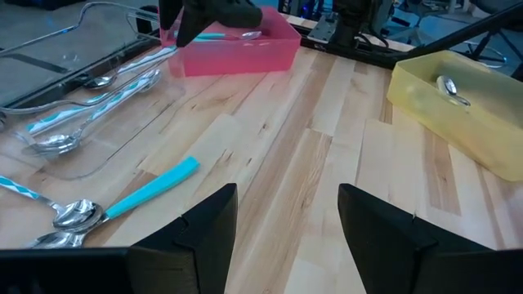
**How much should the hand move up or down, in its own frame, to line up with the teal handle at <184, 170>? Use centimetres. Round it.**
7 centimetres down

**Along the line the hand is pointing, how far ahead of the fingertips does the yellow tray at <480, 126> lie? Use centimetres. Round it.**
27 centimetres

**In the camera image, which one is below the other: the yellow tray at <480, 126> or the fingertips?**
the fingertips

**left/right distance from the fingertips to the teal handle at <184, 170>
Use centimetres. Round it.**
11 centimetres left

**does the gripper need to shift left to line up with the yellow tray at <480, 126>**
no

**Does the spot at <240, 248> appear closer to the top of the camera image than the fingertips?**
no

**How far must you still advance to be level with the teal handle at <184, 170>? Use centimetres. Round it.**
19 centimetres

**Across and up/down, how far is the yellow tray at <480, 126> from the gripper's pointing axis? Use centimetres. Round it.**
30 centimetres right, then 4 centimetres down

